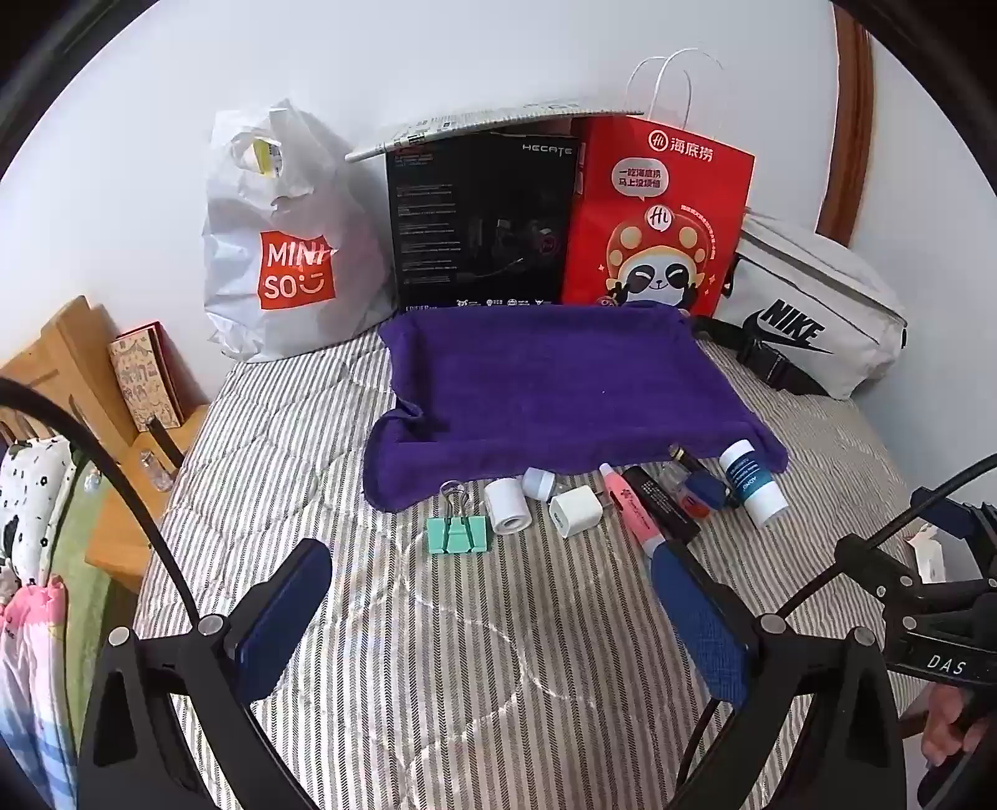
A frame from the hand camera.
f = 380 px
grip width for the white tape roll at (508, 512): 2.8cm
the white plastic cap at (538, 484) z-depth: 27.9cm
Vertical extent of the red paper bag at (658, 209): 26.0cm
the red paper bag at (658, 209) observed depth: 36.7cm
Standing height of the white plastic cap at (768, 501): 3.4cm
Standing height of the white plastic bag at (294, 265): 26.2cm
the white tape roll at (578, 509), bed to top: 2.4cm
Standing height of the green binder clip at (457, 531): 1.7cm
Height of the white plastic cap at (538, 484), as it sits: 2.2cm
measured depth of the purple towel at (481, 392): 36.9cm
